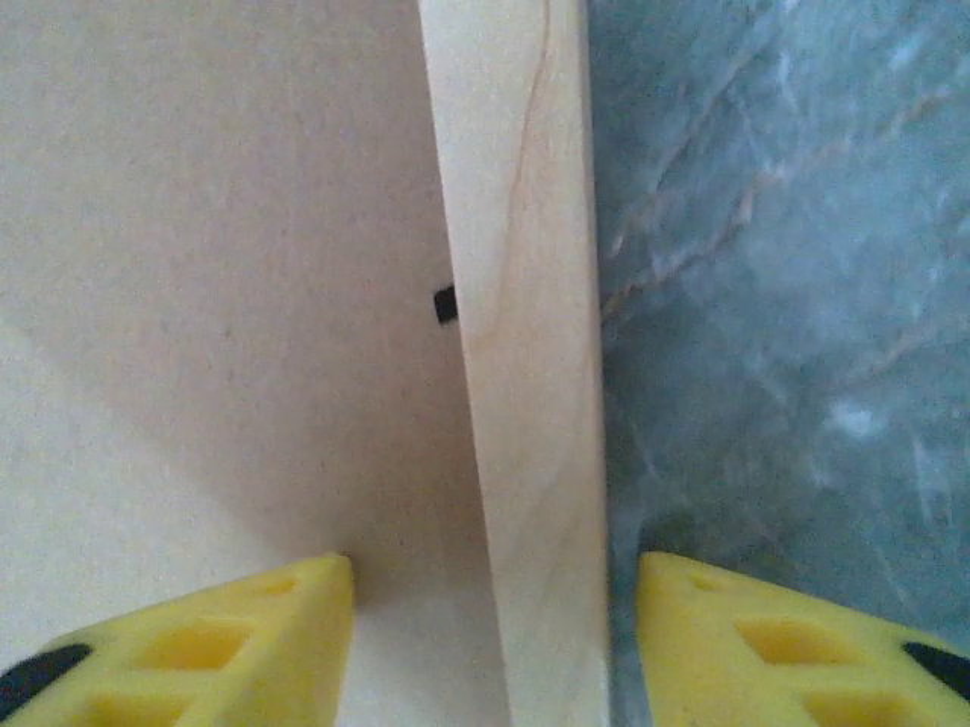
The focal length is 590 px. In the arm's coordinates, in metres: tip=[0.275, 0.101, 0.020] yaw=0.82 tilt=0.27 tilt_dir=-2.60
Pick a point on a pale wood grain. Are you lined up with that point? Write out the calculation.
Pale wood grain: at (506, 59)
Spot straight below the gripper: (493, 581)
Gap right in the picture ≈ 0.003 m
Gap up in the picture ≈ 0.073 m
Picture right, in the arm's axes = (cos(yaw), sin(yaw)) = (cos(0.82), sin(0.82)) = (0.682, 0.731)
Picture up, in the arm's axes = (-sin(yaw), cos(yaw)) = (-0.731, 0.682)
Move = gap right × picture right + gap up × picture up = 0.003 × (0.682, 0.731) + 0.073 × (-0.731, 0.682) = (-0.051, 0.052) m
Target = tip + move = (0.275, 0.101) + (-0.051, 0.052) = (0.224, 0.153) m
Length of the move = √((-0.051)² + 0.052²) = 0.073 m
Lined up (within 0.02 m)? 0.073 ≥ 0.02, so no
